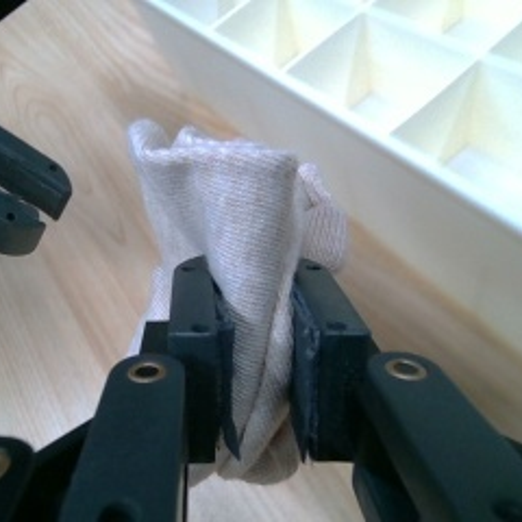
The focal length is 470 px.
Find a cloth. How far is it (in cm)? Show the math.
Location: (242, 212)
Endpoints: (237, 140), (237, 477)
Size in the image = 477 - 140 = 337 px
Physical size ≈ 6.4 cm
Distance = focal length * physical size / size in the image = 470 * 6.4 / 337 = 8.9 cm
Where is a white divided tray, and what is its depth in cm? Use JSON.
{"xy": [473, 109], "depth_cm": 18.9}
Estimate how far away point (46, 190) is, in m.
0.176
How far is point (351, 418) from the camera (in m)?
0.077
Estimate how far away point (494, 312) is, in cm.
15.5
